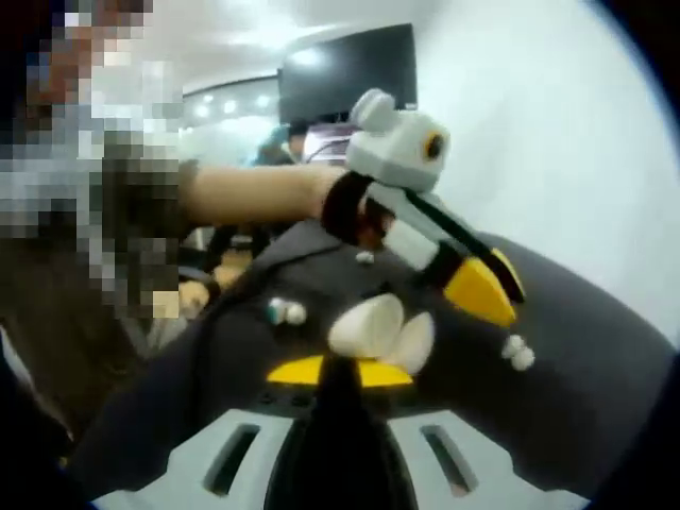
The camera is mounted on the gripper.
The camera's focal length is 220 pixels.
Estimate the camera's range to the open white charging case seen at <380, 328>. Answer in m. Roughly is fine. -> 0.11
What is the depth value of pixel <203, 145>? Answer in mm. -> 2417
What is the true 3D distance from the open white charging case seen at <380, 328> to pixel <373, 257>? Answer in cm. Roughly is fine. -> 20
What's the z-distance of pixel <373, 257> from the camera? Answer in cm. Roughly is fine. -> 31
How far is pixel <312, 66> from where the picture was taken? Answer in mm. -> 680
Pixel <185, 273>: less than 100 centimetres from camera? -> yes
